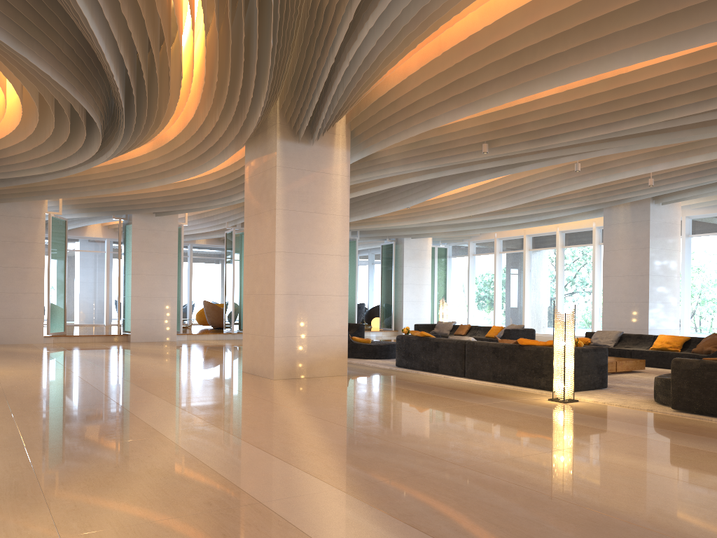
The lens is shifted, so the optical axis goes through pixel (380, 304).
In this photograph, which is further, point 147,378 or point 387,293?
point 387,293

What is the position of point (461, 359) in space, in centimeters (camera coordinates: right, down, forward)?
(125, 83, 954)

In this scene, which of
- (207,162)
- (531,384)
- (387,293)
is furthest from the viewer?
(387,293)

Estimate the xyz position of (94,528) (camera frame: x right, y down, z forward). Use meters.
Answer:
(-1.40, 1.10, 3.05)

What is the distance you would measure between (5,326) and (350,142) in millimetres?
10999

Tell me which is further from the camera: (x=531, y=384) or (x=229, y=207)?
(x=229, y=207)

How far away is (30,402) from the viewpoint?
6789 millimetres

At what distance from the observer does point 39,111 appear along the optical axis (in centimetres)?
1053

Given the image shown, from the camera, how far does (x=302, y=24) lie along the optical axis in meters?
6.57

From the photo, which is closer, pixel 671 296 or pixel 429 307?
pixel 671 296

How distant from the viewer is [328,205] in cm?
955

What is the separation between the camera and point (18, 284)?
15820 millimetres

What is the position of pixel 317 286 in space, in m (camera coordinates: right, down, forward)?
(-0.95, -0.27, 9.46)

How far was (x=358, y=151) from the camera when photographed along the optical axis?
1008 cm

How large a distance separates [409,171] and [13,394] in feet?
23.3

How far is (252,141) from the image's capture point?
986 centimetres

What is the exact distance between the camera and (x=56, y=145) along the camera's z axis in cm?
1045

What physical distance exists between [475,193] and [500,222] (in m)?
3.18

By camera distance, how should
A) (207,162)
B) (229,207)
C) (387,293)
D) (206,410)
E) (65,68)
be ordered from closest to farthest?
(206,410) < (65,68) < (207,162) < (229,207) < (387,293)

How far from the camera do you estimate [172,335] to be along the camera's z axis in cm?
1769

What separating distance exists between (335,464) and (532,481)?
1.34 m

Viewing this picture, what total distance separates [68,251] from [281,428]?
68.3 ft

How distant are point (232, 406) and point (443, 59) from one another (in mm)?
4590
